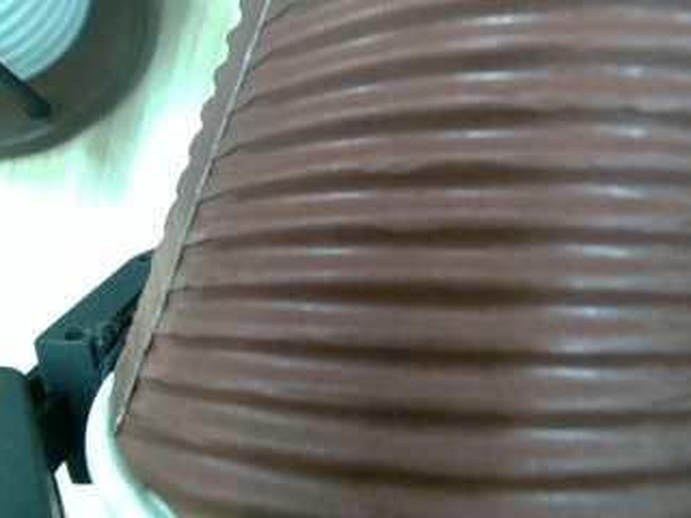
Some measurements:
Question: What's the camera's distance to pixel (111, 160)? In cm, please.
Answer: ~16.6 cm

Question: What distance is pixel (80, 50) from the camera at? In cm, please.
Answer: ~15.8 cm

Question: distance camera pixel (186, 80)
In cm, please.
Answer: ~17.2 cm

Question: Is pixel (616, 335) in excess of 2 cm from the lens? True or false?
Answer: True

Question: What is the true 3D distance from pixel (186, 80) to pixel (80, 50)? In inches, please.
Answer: ~1.4 in

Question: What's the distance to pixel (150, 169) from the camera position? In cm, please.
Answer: ~16.7 cm

